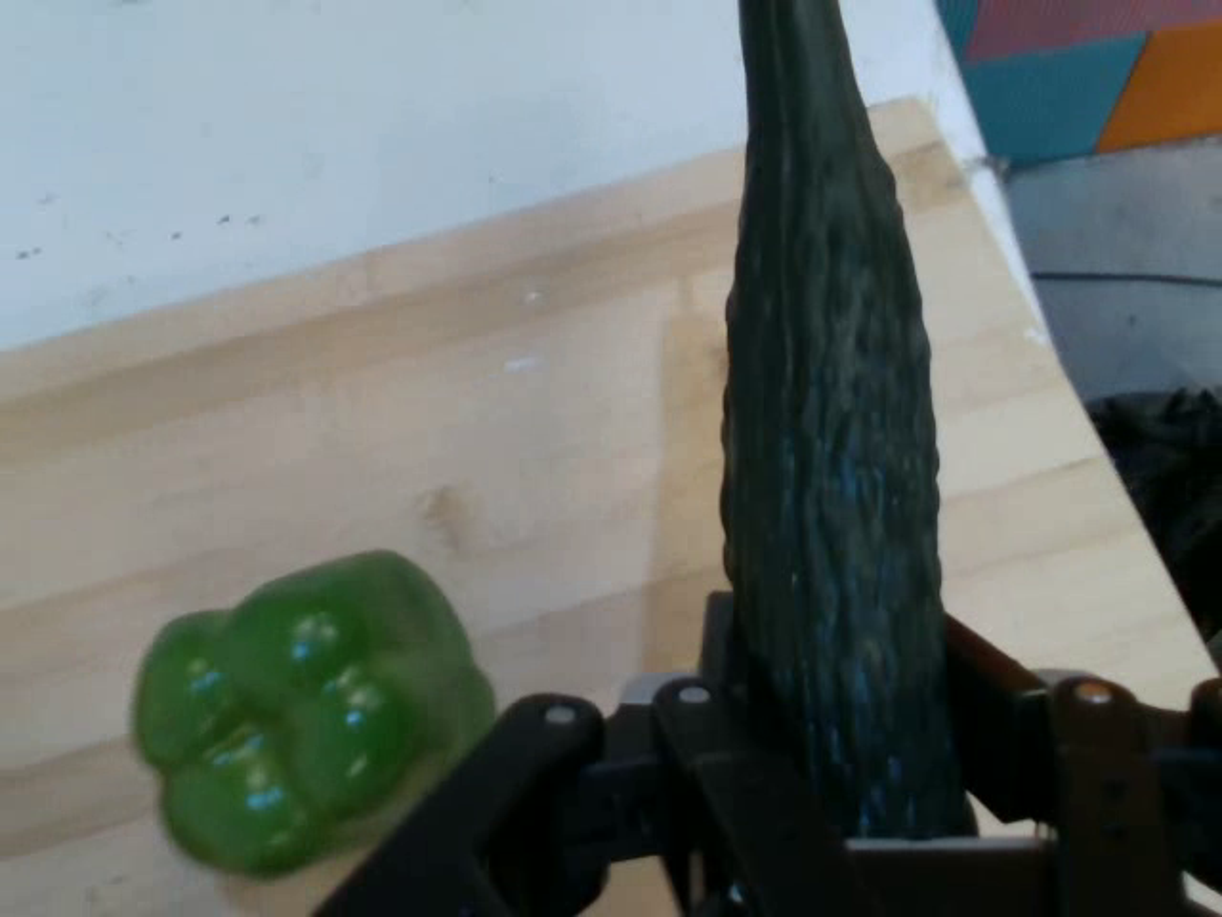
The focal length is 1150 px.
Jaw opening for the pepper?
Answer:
About 7.9cm
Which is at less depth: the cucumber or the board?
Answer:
The cucumber
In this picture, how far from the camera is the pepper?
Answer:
About 24.4cm
